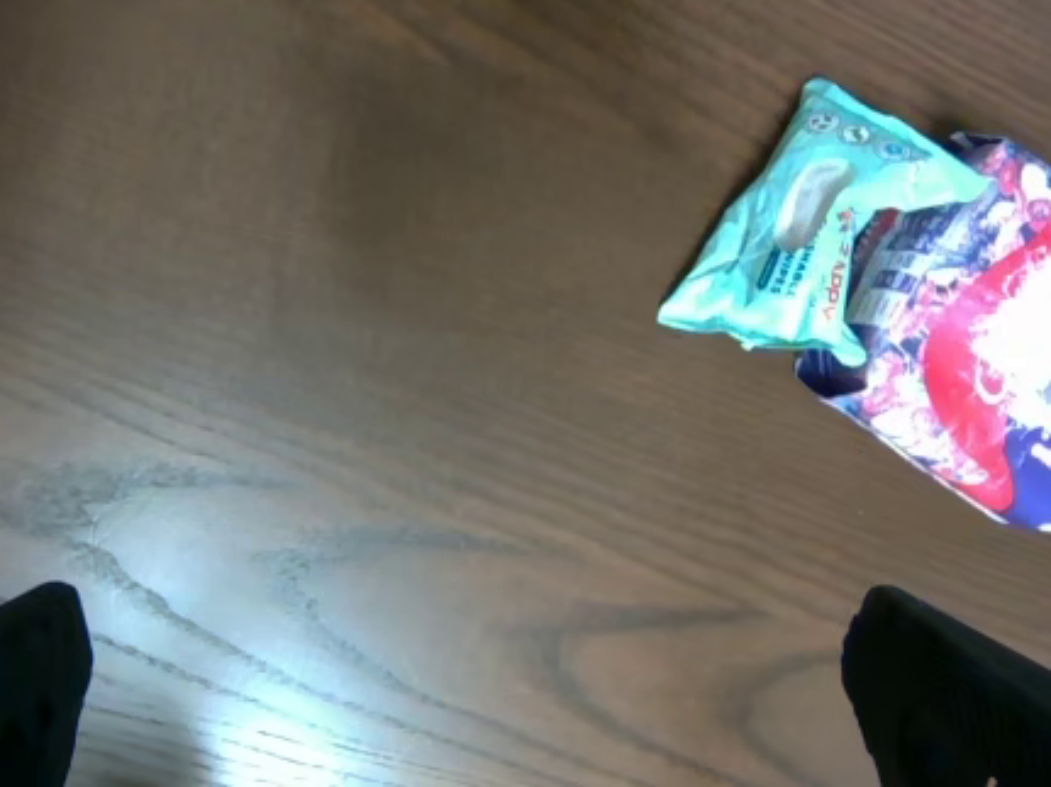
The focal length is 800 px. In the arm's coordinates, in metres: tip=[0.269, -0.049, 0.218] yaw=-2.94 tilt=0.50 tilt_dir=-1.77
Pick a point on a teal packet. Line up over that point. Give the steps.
Teal packet: at (762, 291)
Where the gripper would land: (344, 432)
Gap right in the image ≈ 0.161 m
Gap up in the image ≈ 0.058 m
Image right, in the arm's axes = (cos(yaw), sin(yaw)) = (cos(-2.94), sin(-2.94)) = (-0.980, -0.200)
Image up, in the arm's axes = (-sin(yaw), cos(yaw)) = (0.200, -0.980)
Move = gap right * image right + gap up * image up = 0.161 * (-0.980, -0.200) + 0.058 * (0.200, -0.980) = (-0.146, -0.089) m
New position = tip + move = (0.269, -0.049) + (-0.146, -0.089) = (0.123, -0.138) m
Length of the move = sqrt((-0.146)^2 + (-0.089)^2) = 0.171 m
Lined up before moving (within 0.02 m)? 0.171 >= 0.02, so no
